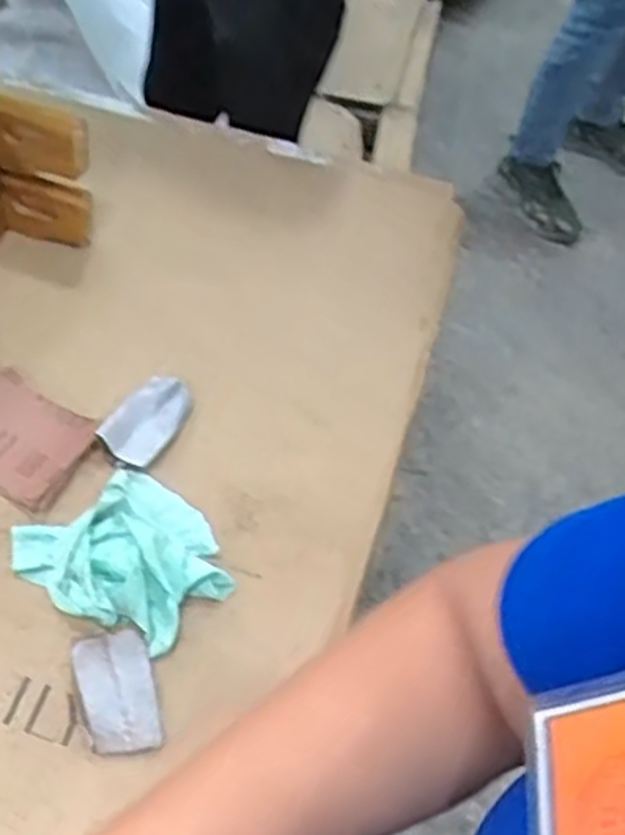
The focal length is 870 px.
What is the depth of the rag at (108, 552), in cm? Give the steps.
Edges: (15, 526), (168, 654)
Real span ~ 18.7 cm
Span in the image = sqrt((168 - 15)**2 + (654 - 526)**2) = 199 px
Distance = focal length * real span / span in the image = 870 * 18.7 / 199 = 81.8 cm
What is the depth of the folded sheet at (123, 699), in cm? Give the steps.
Edges: (106, 631), (130, 755)
Real span ~ 11.0 cm
Span in the image = sqrt((130 - 106)**2 + (755 - 631)**2) = 126 px
Distance = focal length * real span / span in the image = 870 * 11.0 / 126 = 76.0 cm
